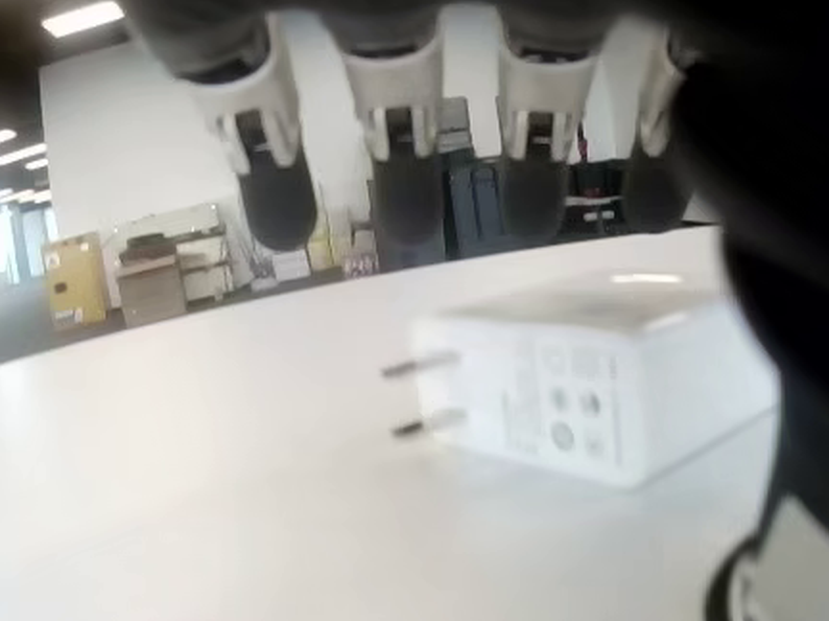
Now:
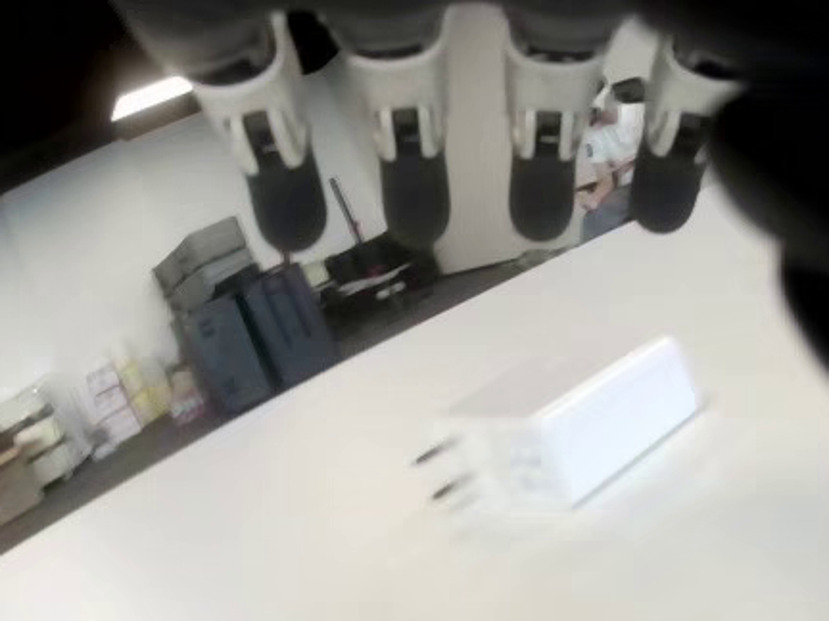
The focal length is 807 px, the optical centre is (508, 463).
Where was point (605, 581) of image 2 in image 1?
out of view
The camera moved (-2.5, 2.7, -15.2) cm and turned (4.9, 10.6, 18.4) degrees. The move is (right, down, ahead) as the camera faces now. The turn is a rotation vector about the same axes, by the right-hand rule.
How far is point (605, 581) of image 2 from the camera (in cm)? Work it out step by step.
Match in image 1: out of view, so can't triangulate
Estimated depth ≈ 18.4 cm
